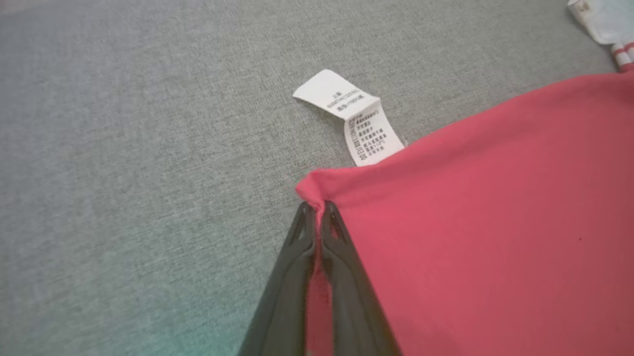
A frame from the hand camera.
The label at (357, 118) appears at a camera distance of 4.4 in.
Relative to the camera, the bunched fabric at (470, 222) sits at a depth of 4.3 in.
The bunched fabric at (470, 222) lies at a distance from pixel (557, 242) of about 1.9 in.
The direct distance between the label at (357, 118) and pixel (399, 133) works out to 0.9 in.
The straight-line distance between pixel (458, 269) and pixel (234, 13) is 6.7 in.
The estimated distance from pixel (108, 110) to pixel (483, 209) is 6.9 in.
